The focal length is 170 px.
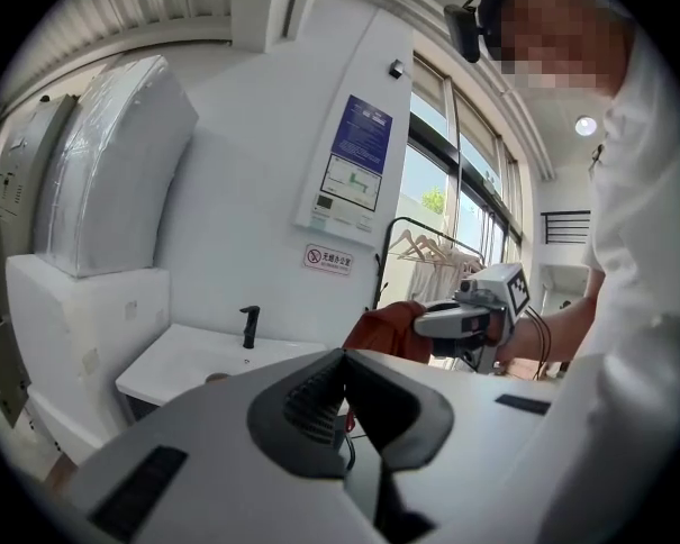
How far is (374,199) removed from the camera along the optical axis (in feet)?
2.739

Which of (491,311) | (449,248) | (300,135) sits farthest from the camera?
(449,248)

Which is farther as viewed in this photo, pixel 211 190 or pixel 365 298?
pixel 365 298

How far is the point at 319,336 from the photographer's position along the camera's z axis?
84.5 centimetres

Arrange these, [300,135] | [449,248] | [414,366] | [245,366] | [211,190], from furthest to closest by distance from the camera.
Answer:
[449,248] → [300,135] → [211,190] → [245,366] → [414,366]

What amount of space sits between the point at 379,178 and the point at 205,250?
92.4 centimetres

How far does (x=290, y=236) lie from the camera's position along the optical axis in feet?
2.464

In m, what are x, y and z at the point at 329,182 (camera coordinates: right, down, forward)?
(-0.047, -0.423, 0.742)

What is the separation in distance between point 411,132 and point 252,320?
191.9cm

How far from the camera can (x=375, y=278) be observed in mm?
932

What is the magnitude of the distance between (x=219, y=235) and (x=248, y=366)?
549 millimetres

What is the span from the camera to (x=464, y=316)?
0.179 metres

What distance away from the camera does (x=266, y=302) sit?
0.735 meters

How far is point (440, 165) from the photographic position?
1502 millimetres

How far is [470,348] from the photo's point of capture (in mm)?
204

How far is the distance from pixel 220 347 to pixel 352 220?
2.626 ft

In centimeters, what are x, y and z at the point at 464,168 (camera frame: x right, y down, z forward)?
(144.8, -119.2, 150.6)

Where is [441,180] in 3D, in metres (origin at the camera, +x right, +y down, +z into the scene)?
(1.105, -0.992, 1.547)

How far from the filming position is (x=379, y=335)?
0.607 feet

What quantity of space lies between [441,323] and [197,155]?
1.032m

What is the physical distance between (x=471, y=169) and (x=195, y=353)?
9.368ft

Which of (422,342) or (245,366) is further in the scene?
(245,366)

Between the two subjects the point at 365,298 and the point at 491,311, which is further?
the point at 365,298
